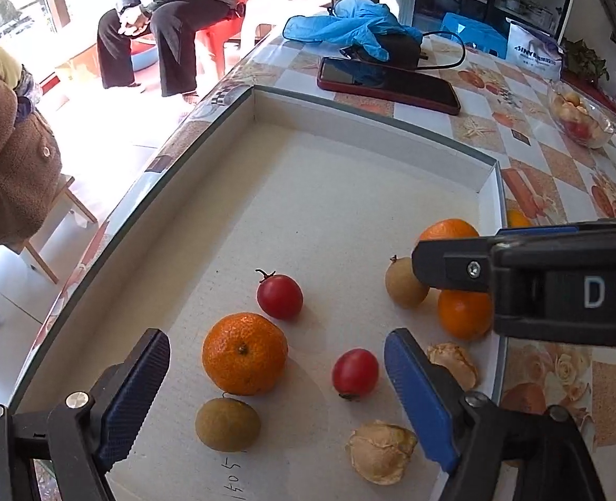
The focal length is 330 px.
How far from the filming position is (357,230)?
0.205 meters

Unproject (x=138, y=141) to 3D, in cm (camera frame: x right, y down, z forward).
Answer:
(-67.0, -44.2, 112.0)

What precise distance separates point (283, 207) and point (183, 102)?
52.62 inches

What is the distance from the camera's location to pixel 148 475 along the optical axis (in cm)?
11.3

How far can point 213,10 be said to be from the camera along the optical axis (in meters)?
0.985

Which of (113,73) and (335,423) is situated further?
(113,73)

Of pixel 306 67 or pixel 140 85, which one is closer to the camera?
pixel 306 67

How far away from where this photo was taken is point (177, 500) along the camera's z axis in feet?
0.356

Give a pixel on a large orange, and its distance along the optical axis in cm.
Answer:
(244, 354), 12.4 cm

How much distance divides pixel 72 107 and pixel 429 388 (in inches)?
76.00

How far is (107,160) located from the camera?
1.057 metres

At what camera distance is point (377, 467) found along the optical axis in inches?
4.39

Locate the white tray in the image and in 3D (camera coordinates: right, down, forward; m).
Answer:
(336, 203), at (0.020, -0.031, 0.217)

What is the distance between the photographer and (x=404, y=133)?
0.746 feet

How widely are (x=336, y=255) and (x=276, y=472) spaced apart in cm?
12.5

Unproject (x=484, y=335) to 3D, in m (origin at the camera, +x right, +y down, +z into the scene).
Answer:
(0.100, 0.047, 0.159)

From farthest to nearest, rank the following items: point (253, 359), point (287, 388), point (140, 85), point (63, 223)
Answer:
point (140, 85)
point (63, 223)
point (287, 388)
point (253, 359)

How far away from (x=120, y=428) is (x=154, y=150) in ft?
4.041

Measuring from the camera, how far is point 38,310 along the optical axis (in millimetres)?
708

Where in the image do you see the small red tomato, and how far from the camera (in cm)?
[355,372], 13.3 cm
